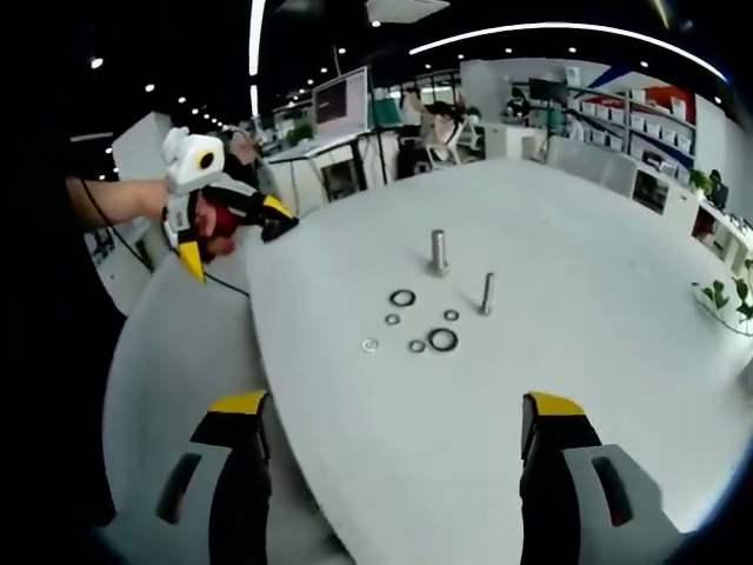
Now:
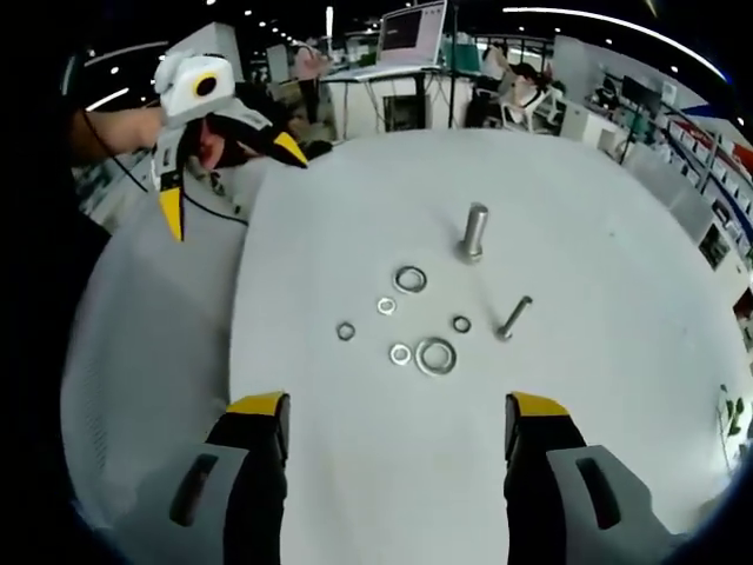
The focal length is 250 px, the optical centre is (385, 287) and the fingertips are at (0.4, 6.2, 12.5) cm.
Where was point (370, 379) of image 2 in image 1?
[400, 370]
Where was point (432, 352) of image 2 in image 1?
[438, 338]
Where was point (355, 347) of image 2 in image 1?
[380, 353]
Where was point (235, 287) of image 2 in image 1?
[258, 340]
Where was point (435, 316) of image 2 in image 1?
[431, 315]
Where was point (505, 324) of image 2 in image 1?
[482, 303]
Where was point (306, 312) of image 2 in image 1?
[330, 341]
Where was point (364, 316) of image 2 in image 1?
[378, 331]
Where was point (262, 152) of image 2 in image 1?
[252, 217]
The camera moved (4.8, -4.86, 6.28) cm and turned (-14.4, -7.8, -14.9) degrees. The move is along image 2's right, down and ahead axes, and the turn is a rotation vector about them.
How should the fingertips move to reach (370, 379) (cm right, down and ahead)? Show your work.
Same point in image 1: (400, 370)
Lens distortion: small
Corrected for the turn = (400, 370) rotated by (14.4, 7.8, 14.9) degrees = (420, 311)
Disparity in y = 311 − 379 = -68 px
Pixels from centre = 311 − 287 = 24 px
Depth = (focal length × move down − pixels from centre × move ahead) / disparity = (250 × (-4.86) − 24 × 6.28) / (-68) = (-1215 − 150.72) / (-68) = -1365.72 / (-68) = 20.1 cm
Right of the camera ≈ -1.3 cm
Down from the camera ≈ 7.8 cm
From the fingertips = (right, down, depth) − fingertips = (-1.3, 7.8, 20.1) − (0.4, 6.2, 12.5) = (-1.7, 1.6, 7.6) cm
If I closed now, would that point be between the fingertips? no
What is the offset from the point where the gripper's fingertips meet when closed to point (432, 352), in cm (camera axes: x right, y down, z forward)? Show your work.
Same point in image 1: (438, 338)
Lens distortion: small
Corrected for the turn = (438, 338) rotated by (14.4, 7.8, 14.9) degrees = (466, 292)
Disparity in y = 292 − 352 = -60 px
Pixels from centre = 292 − 287 = 5 px
Depth = (focal length × move down − pixels from centre × move ahead) / disparity = (250 × (-4.86) − 5 × 6.28) / (-60) = (-1215 − 31.4) / (-60) = -1246.4 / (-60) = 20.8 cm
Right of the camera ≈ 4.0 cm
Down from the camera ≈ 5.6 cm
From the fingertips = (right, down, depth) − fingertips = (4.0, 5.6, 20.8) − (0.4, 6.2, 12.5) = (3.6, -0.6, 8.3) cm
If I closed now, would that point be between the fingertips? no
